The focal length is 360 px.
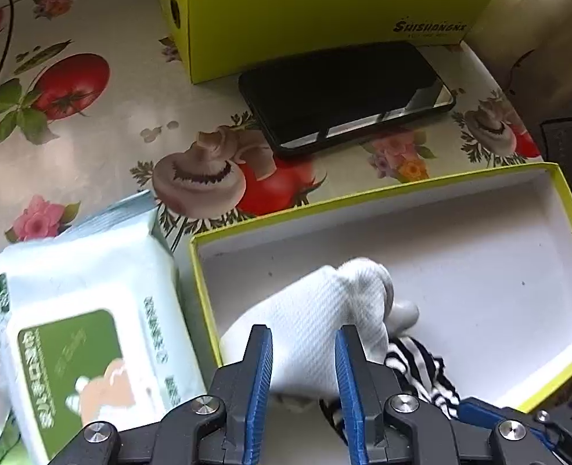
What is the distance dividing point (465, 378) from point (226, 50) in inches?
10.44

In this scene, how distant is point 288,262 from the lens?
8.06 inches

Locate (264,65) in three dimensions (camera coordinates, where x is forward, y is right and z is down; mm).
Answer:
(238, -16, -120)

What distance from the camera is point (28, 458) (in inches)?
4.67

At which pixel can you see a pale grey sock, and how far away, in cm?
(320, 314), 14.0 cm

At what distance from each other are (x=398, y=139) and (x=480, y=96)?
12.1 cm

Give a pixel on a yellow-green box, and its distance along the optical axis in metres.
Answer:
[320,7], 0.206 metres

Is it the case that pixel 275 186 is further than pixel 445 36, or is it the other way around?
pixel 445 36

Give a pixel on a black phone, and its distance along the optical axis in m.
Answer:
(344, 100), 0.238 m

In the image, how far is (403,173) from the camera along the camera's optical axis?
237mm

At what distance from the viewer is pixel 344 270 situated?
0.15m

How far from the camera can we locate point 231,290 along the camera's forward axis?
0.20 m

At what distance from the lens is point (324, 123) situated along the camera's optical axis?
0.752 feet

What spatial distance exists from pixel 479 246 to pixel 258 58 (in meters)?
0.21

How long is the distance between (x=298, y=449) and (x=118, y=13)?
1.186 feet

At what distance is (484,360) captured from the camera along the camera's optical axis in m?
0.20

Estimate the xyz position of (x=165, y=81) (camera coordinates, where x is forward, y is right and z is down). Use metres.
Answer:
(0.232, -0.088, -0.109)

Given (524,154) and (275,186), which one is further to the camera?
(524,154)

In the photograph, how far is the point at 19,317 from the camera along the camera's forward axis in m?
0.12

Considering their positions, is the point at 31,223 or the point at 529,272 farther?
the point at 529,272
